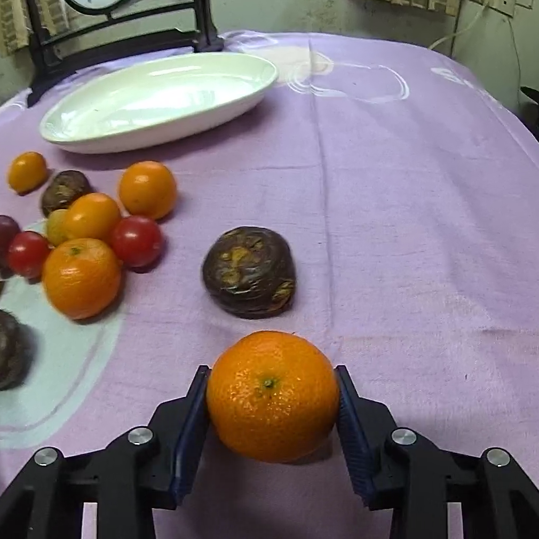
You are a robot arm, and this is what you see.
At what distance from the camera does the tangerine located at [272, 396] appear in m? 0.090 m
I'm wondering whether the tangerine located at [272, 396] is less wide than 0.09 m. yes
